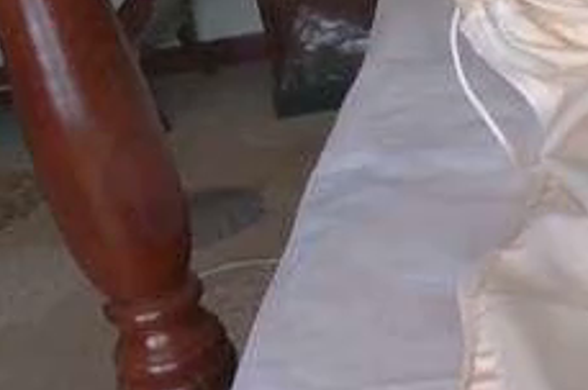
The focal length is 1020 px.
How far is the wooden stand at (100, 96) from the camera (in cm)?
70.7
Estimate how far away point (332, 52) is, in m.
3.127
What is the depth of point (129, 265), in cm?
74.8
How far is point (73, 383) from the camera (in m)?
1.812
